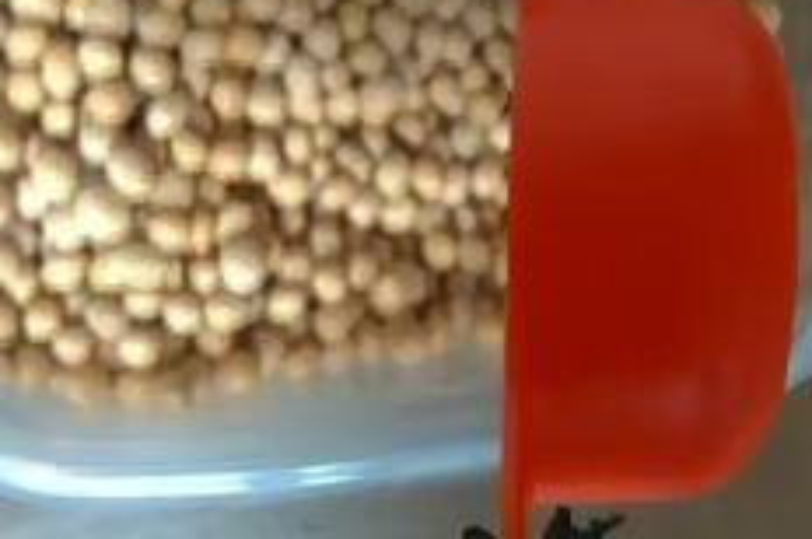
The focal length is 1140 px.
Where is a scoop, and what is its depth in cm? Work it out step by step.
Pixel: (656, 155)
Endpoints: (513, 278), (797, 285)
Apparent size = √((797 - 513)² + (285 - 278)²) = 284 px
Real size ≈ 2.6 cm
Depth = focal length · real size / apparent size = 1140 · 2.6 / 284 = 10.4 cm
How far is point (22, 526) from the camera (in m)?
0.227
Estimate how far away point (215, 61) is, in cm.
17.3
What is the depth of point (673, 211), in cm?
9.8
